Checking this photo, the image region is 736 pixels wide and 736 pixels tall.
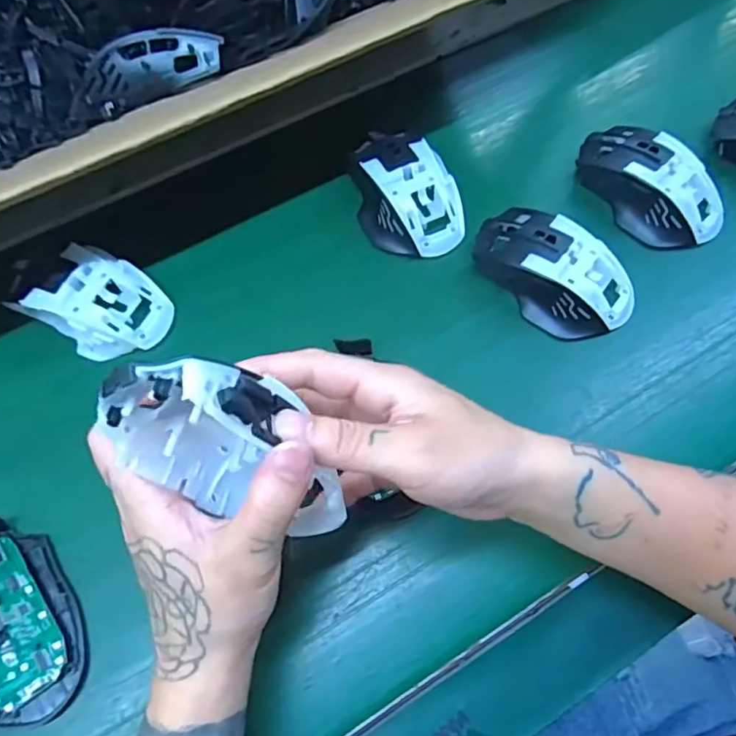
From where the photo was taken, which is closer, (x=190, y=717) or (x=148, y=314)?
(x=190, y=717)

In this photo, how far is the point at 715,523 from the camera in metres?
0.259

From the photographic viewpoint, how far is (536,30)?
1.765ft

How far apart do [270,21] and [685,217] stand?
0.314 m

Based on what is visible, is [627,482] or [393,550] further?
[393,550]

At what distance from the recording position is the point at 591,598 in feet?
1.064

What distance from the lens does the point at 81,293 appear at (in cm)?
39.3

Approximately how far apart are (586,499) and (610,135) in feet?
1.009

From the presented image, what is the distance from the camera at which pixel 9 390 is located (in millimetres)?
398

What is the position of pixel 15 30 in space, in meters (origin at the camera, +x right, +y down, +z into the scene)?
(-0.216, -0.208, 0.399)

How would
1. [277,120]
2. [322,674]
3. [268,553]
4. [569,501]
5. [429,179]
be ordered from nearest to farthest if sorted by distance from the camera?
[268,553]
[569,501]
[322,674]
[429,179]
[277,120]

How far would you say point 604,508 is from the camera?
26.1 centimetres

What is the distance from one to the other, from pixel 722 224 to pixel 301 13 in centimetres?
33.3

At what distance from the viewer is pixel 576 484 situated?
0.257m

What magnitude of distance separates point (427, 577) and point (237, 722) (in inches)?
4.94

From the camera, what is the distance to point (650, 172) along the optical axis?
1.317 ft

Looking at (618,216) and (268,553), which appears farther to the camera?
(618,216)

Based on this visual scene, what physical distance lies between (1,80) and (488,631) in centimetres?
44.4

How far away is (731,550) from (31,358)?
43.0 centimetres

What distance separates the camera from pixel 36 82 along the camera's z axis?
0.393 m

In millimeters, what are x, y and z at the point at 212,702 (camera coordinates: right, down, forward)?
(-66, 144, 247)

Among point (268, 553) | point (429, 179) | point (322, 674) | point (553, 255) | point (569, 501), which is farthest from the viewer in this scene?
point (429, 179)

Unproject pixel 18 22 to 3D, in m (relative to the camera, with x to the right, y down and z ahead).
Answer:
(-0.214, -0.213, 0.399)
